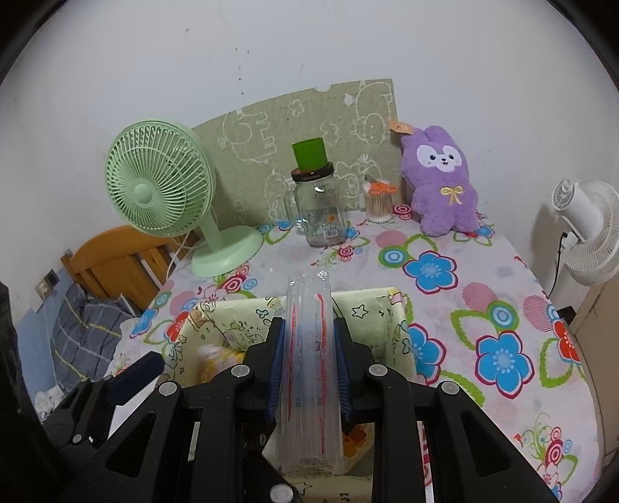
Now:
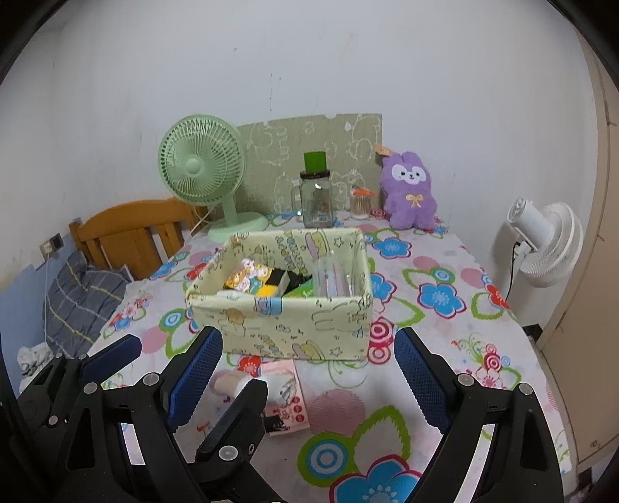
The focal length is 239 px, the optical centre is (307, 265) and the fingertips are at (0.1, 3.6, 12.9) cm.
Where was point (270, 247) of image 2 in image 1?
[251, 323]
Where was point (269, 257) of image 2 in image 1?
[253, 334]
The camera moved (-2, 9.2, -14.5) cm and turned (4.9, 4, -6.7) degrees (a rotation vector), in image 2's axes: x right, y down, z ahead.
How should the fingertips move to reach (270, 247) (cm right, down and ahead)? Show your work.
In image 1: (251, 323)
Lens distortion: small
With the camera's turn undone = (251, 323) rotated by (-4.9, -4, 6.7) degrees = (224, 338)
Shift in y = 338 - 247 = 91 px
Pixels from centre = 338 - 265 = 73 px
Depth = (focal length × move down - pixels from centre × move ahead) / shift = (239 × 9.2 - 73 × (-14.5)) / 91 = (2198.8 - (-1058.5)) / 91 = 3257.3 / 91 = 35.8 cm
Right of the camera ≈ -5.7 cm
Down from the camera ≈ -2.7 cm
Offset = (right, down, depth) - fingertips = (-5.7, -2.7, 35.8) - (0.1, 3.6, 12.9) = (-5.8, -6.3, 22.9) cm
Between the fingers? no
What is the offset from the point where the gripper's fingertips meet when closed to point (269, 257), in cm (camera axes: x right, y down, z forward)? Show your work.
In image 1: (253, 334)
Lens distortion: small
With the camera's turn undone = (253, 334) rotated by (-4.9, -4, 6.7) degrees = (224, 350)
Shift in y = 350 - 257 = 93 px
Pixels from centre = 350 - 265 = 85 px
Depth = (focal length × move down - pixels from centre × move ahead) / shift = (239 × 9.2 - 85 × (-14.5)) / 93 = (2198.8 - (-1232.5)) / 93 = 3431.3 / 93 = 36.9 cm
Right of the camera = (x - centre x) × depth / focal length = (269 - 307) × 36.9 / 239 = -5.9 cm
Down from the camera = (y - centre y) × depth / focal length = (257 - 265) × 36.9 / 239 = -1.2 cm
Offset = (right, down, depth) - fingertips = (-5.9, -1.2, 36.9) - (0.1, 3.6, 12.9) = (-6.0, -4.8, 24.0) cm
Between the fingers? no
